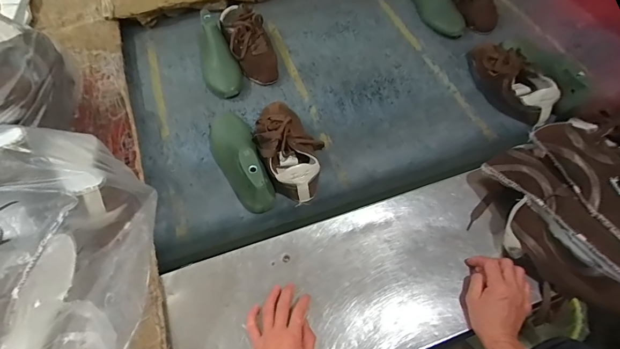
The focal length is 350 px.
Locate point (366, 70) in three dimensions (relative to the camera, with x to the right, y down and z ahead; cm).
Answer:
(13.2, -24.5, 83.4)

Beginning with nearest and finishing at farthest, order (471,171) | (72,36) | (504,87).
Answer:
(471,171) < (504,87) < (72,36)

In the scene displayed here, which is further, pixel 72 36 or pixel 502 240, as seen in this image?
pixel 72 36

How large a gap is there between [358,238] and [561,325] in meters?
0.704

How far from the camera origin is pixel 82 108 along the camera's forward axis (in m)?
0.753

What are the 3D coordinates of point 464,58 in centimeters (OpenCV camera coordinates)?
(36.2, -27.0, 82.9)

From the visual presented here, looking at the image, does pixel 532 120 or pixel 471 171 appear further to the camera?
pixel 532 120

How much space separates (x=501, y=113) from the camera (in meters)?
0.752

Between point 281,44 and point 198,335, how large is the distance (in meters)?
0.677

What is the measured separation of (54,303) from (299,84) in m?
0.603

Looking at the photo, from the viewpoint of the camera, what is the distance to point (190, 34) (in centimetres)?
92.8

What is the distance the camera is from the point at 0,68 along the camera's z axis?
55.0 centimetres

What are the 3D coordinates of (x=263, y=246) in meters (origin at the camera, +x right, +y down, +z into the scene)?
(-0.079, 0.121, 0.595)

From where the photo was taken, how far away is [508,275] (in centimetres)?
51.2

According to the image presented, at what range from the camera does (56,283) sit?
44.7 centimetres

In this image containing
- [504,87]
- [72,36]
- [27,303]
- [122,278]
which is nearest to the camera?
[27,303]

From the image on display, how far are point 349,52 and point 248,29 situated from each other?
25.0 centimetres

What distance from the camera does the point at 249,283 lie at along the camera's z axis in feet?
1.867

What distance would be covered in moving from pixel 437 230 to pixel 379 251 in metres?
0.107

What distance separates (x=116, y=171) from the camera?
21.70 inches

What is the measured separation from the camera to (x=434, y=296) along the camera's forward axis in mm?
545

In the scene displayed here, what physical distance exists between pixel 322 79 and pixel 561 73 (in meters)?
0.486
